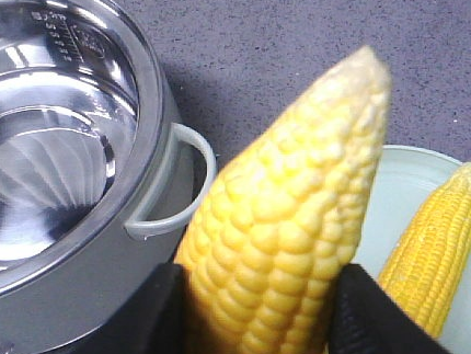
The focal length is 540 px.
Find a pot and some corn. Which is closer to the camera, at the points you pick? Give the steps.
Pot: at (53, 158), depth ≈ 43.8 cm
Corn: at (272, 237), depth ≈ 10.2 cm
Comparison: 10.2 < 43.8
Closer to the camera: corn
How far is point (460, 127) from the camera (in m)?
0.462
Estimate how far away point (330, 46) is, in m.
0.513
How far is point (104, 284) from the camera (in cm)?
34.0
